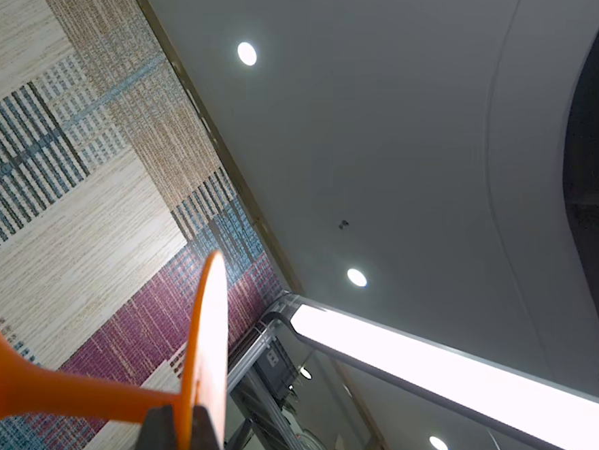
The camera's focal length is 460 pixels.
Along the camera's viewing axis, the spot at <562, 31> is 1.526 m out.
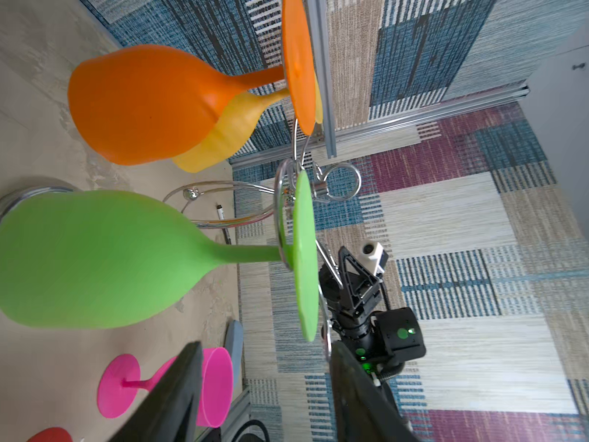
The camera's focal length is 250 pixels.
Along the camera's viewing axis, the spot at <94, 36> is 0.379 m out.
